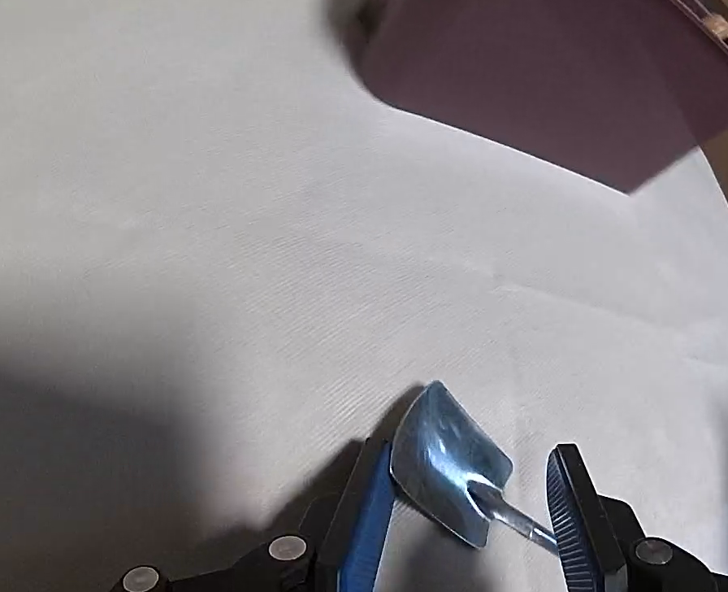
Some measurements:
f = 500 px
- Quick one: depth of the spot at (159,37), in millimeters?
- The camera is 162 mm from the spot at (159,37).
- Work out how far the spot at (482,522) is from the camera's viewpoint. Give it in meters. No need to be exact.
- Depth: 0.12 m.
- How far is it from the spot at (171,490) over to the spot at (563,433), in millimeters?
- Around 122 mm, point to point.
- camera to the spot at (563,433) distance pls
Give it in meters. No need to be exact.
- Looks like 0.15 m.
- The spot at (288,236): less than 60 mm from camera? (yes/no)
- no
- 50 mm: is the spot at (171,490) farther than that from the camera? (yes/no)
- yes
